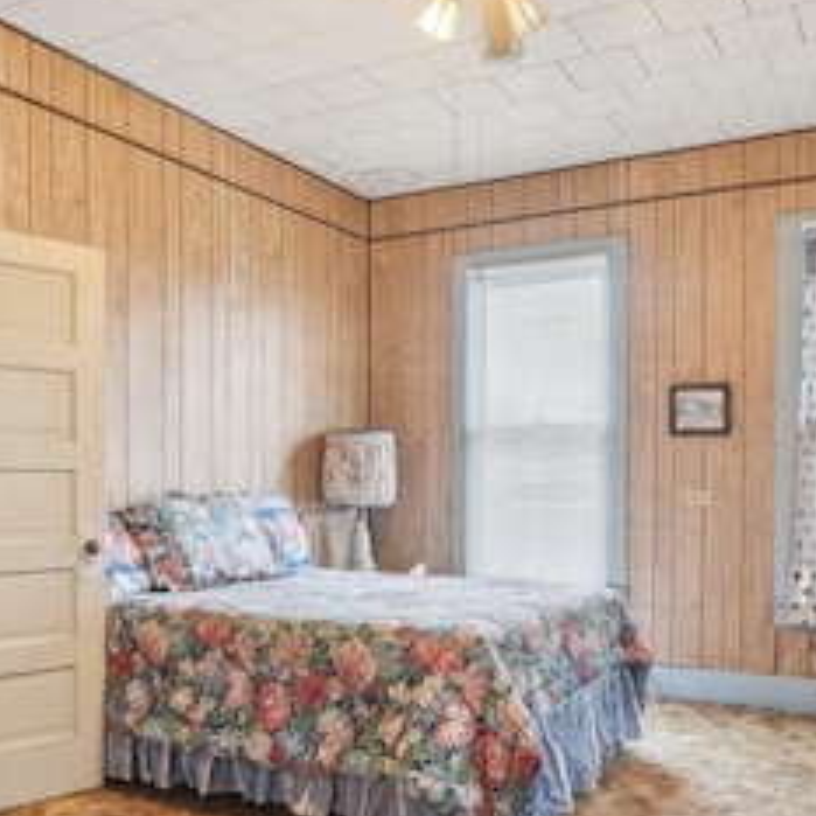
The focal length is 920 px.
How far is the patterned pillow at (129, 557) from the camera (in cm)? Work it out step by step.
Edge pixels: (112, 511), (127, 598)
Physical span ≈ 35.9 cm
Span in the image = sqrt((127 - 112)^2 + (598 - 511)^2) = 88 px
Distance = focal length * physical span / span in the image = 920 * 35.9 / 88 = 375.3 cm
